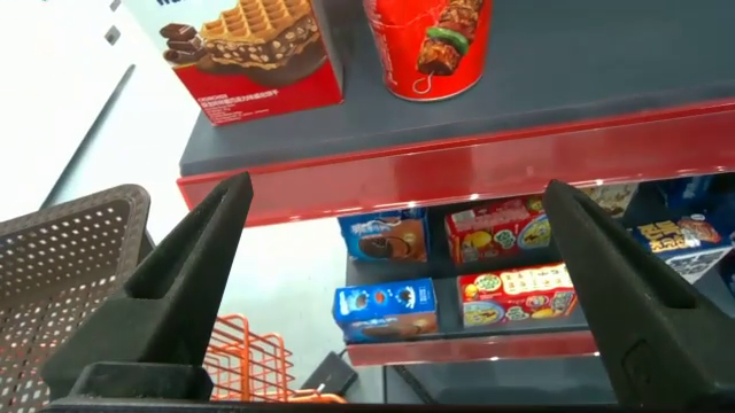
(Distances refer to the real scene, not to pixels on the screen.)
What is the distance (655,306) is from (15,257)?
519 millimetres

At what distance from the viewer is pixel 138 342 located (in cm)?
6.9

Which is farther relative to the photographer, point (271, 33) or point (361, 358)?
point (361, 358)

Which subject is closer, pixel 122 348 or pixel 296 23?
pixel 122 348

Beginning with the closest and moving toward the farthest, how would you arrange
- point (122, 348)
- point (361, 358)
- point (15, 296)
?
point (122, 348) → point (15, 296) → point (361, 358)

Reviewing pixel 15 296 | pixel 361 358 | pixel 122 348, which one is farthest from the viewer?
pixel 361 358

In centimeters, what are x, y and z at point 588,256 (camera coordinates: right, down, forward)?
(5.9, 1.3, 10.0)

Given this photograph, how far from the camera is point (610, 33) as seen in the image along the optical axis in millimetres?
239

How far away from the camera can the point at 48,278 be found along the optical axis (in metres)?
0.392

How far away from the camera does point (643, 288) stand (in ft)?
0.266

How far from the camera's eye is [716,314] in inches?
2.96

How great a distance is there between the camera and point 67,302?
0.388 metres

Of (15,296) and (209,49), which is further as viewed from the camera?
(15,296)

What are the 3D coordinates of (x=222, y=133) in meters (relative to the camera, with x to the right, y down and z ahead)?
(-0.102, -0.053, 0.261)

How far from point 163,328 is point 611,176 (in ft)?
0.788

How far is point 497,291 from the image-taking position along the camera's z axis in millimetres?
488

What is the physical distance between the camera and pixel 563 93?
217 millimetres

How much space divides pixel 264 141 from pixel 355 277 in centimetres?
41.1

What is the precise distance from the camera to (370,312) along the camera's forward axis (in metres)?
0.496

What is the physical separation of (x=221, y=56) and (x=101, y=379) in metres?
0.207

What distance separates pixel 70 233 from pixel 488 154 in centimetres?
39.2

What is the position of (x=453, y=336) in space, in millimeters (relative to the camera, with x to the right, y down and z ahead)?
(122, 182, 534)
